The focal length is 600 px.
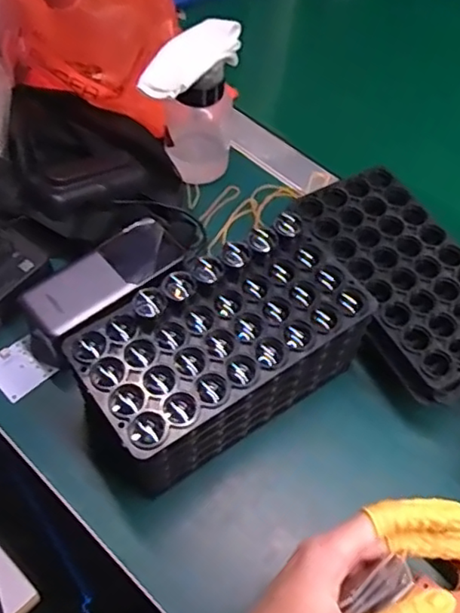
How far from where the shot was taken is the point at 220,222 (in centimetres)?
57.1

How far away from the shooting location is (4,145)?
0.57 m

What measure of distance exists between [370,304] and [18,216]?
309 millimetres

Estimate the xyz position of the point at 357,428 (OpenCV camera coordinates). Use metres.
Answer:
(0.098, 0.094, 0.460)

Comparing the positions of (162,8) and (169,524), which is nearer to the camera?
(169,524)

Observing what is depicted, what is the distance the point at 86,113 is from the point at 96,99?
2.37 inches

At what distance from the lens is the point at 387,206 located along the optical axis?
0.51 metres

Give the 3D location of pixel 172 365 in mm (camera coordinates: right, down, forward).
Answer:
(-37, 38, 389)

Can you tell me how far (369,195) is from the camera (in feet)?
1.69

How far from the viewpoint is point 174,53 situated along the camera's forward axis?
1.657 ft

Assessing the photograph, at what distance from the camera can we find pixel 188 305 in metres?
0.41

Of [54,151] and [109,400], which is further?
[54,151]

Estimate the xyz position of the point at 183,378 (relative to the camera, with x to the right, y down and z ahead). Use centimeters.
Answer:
(-3.0, 4.6, 38.3)

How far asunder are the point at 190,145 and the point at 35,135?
5.55 inches

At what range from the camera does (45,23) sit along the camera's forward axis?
18.76 inches

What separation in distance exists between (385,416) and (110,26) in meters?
0.38

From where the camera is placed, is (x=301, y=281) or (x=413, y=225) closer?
(x=301, y=281)

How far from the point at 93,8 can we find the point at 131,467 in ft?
1.11

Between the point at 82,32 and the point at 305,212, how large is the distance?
8.88 inches

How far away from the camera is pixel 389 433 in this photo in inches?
18.17

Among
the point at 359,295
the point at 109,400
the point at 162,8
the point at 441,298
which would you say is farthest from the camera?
the point at 162,8

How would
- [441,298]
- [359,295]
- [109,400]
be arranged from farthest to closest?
[441,298], [359,295], [109,400]

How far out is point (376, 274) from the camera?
0.47 metres
